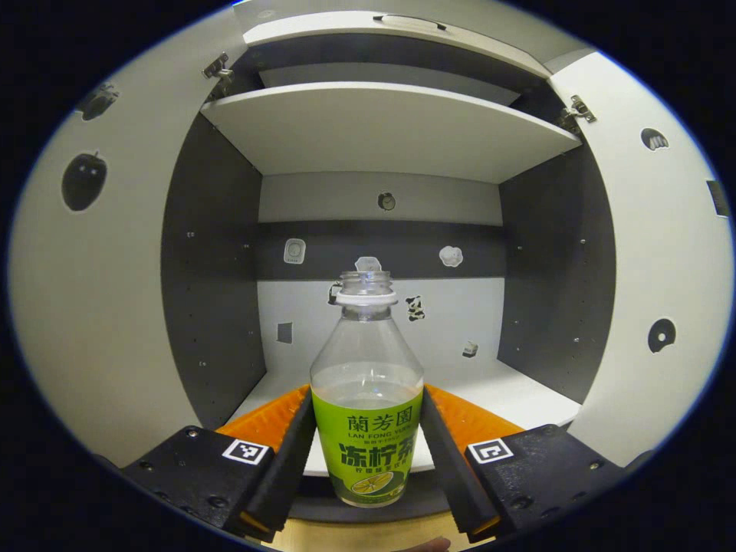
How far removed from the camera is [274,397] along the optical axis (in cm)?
32.3

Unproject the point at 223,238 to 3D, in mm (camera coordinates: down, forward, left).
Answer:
(-54, 270, 184)

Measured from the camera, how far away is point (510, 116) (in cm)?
19.4

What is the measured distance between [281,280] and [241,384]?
20.4 centimetres

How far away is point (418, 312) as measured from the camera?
1.405 ft

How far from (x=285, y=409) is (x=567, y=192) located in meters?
0.427

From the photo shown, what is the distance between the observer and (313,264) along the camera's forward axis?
40.4cm

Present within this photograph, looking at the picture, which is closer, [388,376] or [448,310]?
[388,376]

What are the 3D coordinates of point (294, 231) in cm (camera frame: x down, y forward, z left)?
(-8.6, 39.9, 12.5)

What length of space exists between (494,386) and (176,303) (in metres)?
0.460

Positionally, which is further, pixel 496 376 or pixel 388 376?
pixel 496 376

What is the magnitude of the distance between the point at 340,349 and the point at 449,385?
0.341m

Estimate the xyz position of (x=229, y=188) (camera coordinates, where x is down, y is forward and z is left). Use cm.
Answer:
(-13.4, 27.3, 18.6)

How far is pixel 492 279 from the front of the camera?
44.5 centimetres

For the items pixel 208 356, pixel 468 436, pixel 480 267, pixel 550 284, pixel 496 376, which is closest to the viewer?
pixel 468 436

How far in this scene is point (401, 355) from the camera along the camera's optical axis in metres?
0.110

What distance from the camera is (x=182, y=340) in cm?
17.2

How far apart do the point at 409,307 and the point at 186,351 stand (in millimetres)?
352

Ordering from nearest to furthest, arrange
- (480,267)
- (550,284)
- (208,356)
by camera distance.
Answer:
(208,356), (550,284), (480,267)

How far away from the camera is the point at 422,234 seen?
0.425m

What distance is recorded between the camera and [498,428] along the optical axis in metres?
0.077

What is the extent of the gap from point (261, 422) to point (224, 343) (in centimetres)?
21.8
